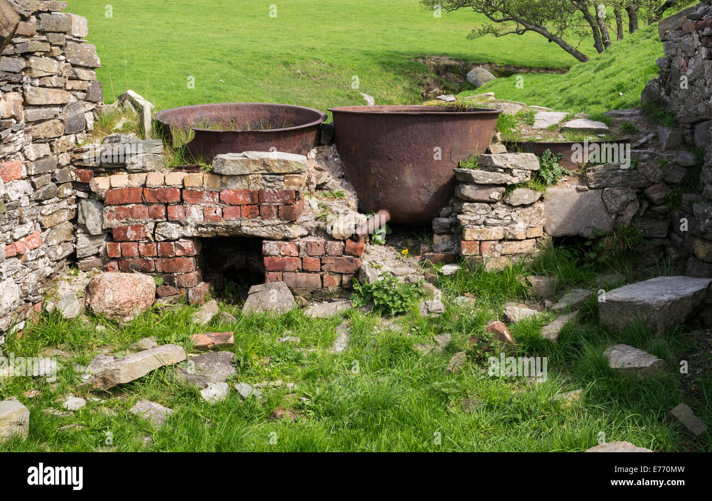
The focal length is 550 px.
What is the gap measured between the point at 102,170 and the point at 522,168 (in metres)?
3.64

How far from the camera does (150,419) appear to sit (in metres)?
3.04

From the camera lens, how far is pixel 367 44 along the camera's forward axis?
19.0 metres

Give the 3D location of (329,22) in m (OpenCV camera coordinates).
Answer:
(-1.09, -9.39, 22.53)

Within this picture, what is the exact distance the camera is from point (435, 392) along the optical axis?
3.31m

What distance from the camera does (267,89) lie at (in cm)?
1308

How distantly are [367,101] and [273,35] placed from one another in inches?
311

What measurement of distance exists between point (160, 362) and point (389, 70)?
1418 cm

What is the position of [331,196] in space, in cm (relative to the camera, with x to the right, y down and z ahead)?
(-23, -49, 502)

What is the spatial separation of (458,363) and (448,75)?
1497cm

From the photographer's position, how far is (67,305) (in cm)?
412

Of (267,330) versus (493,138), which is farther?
(493,138)

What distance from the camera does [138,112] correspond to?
5172 millimetres

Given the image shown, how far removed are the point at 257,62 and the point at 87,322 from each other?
12443mm

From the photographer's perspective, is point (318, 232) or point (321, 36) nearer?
point (318, 232)

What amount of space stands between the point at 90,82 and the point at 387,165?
8.86 feet

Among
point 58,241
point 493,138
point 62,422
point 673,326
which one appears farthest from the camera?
point 493,138

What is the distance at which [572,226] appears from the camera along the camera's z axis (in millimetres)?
4891

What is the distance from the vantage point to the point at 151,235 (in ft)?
15.3

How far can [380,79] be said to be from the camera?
1554 centimetres

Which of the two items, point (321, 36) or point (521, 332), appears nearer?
point (521, 332)

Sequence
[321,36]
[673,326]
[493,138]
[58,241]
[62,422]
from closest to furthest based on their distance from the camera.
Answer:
[62,422]
[673,326]
[58,241]
[493,138]
[321,36]

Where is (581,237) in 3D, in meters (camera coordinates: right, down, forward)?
(2.09, -0.12, 5.06)
